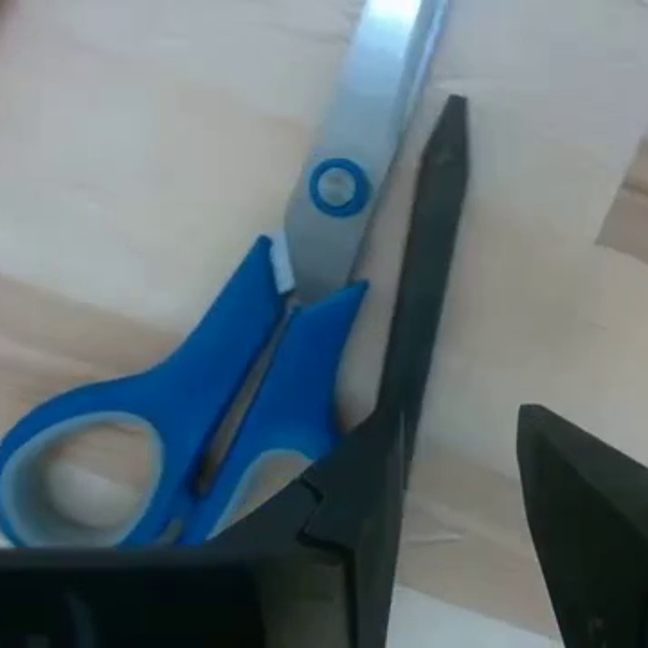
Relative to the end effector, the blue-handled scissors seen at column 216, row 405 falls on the left.
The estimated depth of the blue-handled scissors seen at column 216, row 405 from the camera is 0.12 m.
